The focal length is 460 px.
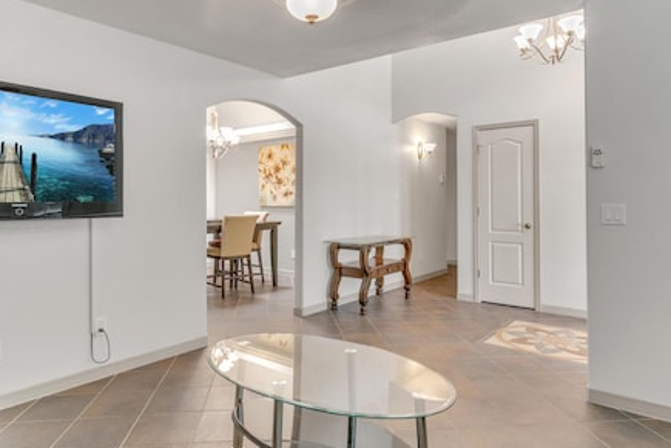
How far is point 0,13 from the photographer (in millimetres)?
2615

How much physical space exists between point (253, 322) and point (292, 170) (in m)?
3.14

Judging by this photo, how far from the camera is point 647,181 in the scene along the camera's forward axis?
2674mm

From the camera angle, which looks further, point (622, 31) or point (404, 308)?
point (404, 308)

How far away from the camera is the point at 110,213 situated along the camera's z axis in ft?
10.2

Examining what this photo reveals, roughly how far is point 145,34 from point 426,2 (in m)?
2.06

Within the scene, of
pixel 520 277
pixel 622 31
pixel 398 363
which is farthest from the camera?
pixel 520 277

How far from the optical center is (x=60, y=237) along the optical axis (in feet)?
9.77

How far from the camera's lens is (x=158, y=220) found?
11.6 ft

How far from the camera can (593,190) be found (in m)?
2.85

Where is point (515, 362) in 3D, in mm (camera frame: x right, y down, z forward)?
(1367, 1036, 3576)

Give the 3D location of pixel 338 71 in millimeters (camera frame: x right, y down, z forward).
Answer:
(33, -1805, 5287)

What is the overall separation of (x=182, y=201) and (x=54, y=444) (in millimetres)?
1843

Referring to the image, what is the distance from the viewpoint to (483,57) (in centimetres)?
535

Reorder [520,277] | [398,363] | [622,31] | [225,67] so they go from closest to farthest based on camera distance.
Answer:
[398,363], [622,31], [225,67], [520,277]

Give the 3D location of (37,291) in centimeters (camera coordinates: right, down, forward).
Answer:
(-187, 41, 288)

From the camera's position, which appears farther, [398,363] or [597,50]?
[597,50]

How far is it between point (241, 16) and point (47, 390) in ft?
8.81

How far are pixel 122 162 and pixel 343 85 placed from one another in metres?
2.94

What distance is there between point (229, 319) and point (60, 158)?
248cm

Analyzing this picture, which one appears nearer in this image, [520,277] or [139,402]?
[139,402]

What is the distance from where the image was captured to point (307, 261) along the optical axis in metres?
4.97

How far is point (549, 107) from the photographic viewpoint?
4932mm
